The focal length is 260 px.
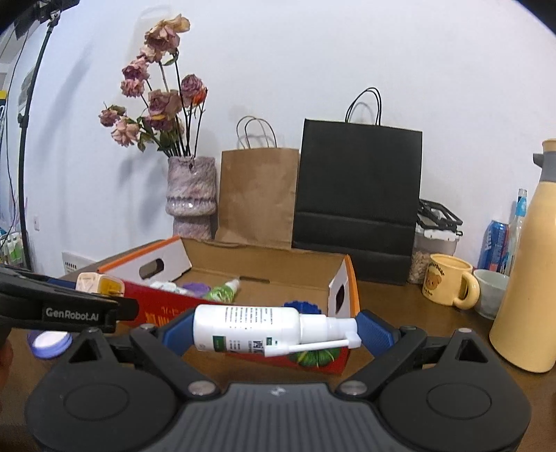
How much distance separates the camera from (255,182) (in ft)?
1.936

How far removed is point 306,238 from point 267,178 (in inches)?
6.64

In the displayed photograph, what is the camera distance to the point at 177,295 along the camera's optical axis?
0.834 feet

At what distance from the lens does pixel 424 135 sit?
20.25 inches

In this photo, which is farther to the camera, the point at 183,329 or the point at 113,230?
the point at 113,230

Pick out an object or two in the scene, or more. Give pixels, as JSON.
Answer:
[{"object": "cream flask", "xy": [530, 274]}, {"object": "purple-rimmed lid", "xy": [50, 342]}]

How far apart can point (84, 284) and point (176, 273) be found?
0.926 feet

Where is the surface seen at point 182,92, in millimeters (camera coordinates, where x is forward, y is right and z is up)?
(441, -202, 335)

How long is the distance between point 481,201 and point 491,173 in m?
0.085

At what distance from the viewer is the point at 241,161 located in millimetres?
600

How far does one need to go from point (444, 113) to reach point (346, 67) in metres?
0.273

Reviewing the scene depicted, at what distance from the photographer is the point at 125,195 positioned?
0.780m

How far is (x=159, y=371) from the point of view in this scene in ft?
0.204

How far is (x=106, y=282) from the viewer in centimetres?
17.8

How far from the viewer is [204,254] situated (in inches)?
19.37

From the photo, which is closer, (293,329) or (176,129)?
(293,329)

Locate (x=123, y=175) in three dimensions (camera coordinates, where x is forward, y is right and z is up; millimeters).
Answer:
(764, -549, 270)

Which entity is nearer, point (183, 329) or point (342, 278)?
point (183, 329)
